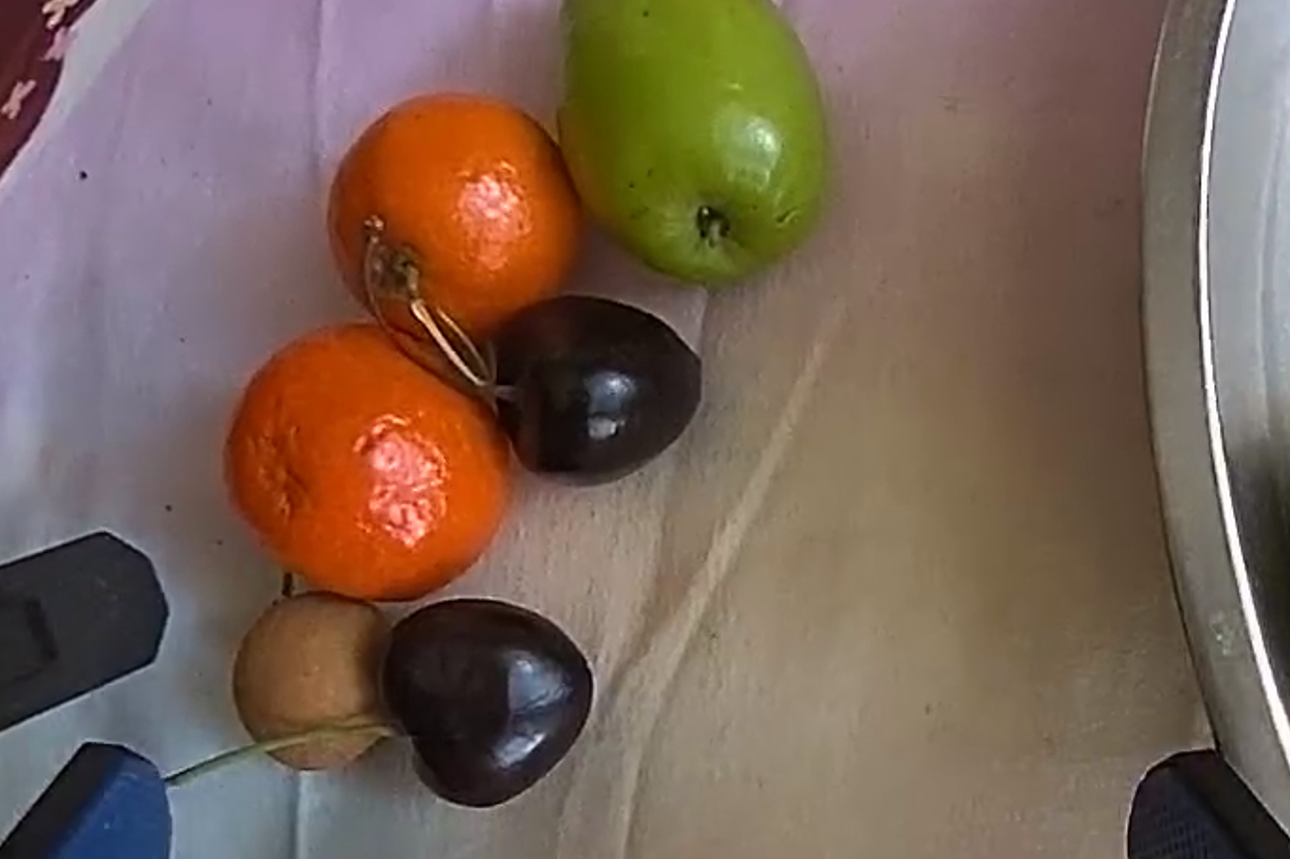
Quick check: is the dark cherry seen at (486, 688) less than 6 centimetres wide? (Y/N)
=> Y.
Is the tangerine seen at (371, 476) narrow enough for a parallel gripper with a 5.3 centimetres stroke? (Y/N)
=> Y.
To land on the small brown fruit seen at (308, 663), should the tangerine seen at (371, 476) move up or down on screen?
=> down
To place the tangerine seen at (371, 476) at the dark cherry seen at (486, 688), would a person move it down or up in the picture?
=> down
